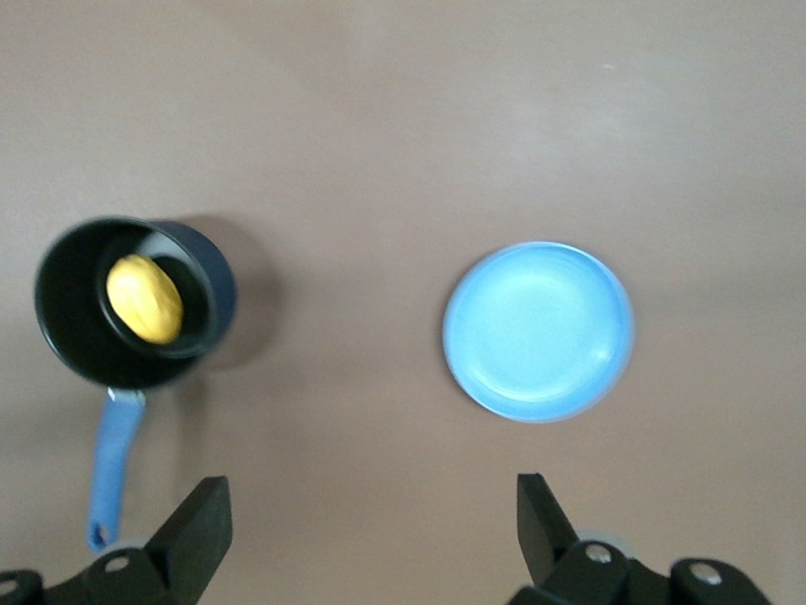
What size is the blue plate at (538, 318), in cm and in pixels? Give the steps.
Real size: about 20.2 cm
Edge pixels: (443, 332), (632, 332)
Size in pixels = 632 - 443 = 189 px
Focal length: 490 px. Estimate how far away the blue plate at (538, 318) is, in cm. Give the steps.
Depth = focal length * real size / size in pixels = 490 * 20.2 / 189 = 52.4 cm
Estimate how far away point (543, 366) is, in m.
0.545
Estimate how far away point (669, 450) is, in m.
0.573
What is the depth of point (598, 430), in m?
0.568
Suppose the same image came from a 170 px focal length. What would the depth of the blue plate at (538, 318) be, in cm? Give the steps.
Depth = focal length * real size / size in pixels = 170 * 20.2 / 189 = 18.2 cm
